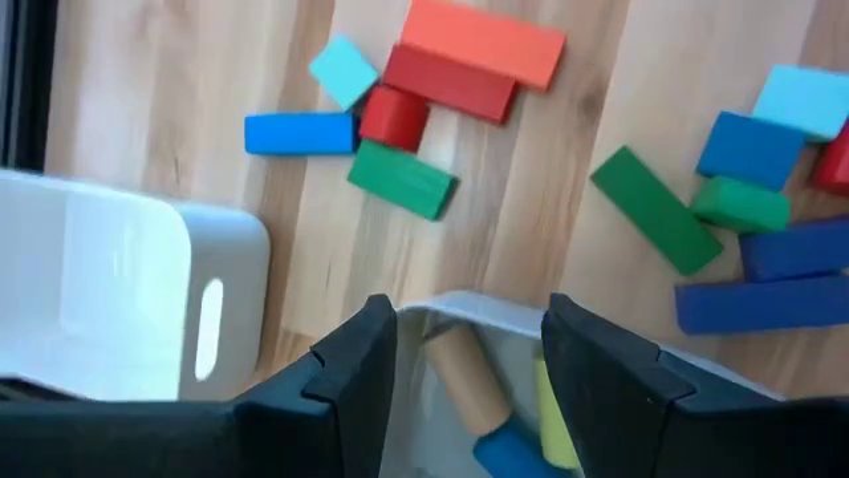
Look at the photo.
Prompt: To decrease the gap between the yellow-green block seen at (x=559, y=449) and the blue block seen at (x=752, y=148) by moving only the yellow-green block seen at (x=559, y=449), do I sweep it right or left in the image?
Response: Right.

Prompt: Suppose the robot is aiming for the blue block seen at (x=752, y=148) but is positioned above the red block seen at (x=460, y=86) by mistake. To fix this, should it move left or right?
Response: Right.

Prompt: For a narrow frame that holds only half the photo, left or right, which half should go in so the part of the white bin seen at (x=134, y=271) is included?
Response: Left.

